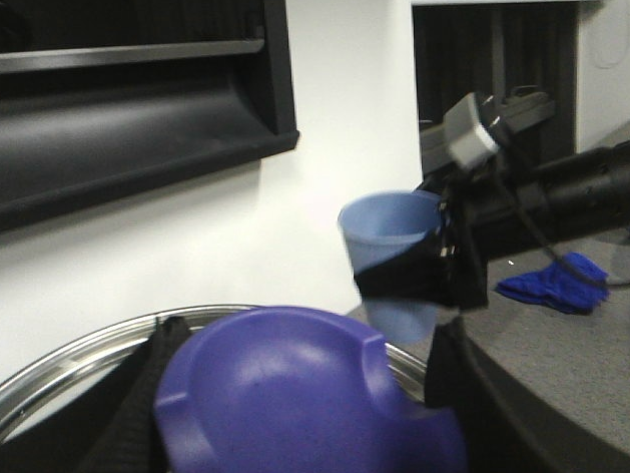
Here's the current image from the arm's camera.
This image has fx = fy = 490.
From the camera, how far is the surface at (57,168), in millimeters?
416 millimeters
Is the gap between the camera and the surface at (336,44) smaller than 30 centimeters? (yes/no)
No
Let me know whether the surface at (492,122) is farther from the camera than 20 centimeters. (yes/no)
Yes
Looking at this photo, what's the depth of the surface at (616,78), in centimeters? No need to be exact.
207 centimeters
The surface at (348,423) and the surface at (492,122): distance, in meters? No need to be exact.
0.25 meters
